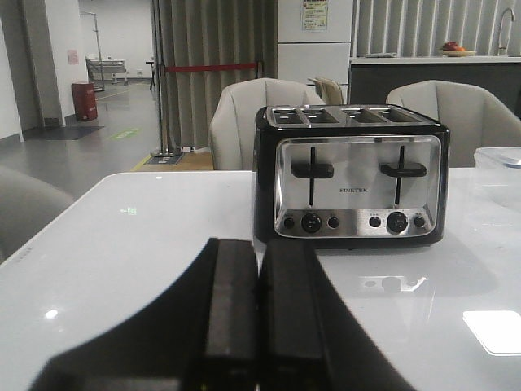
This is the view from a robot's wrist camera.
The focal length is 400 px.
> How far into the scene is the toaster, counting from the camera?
Around 20.6 inches.
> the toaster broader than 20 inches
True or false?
False.
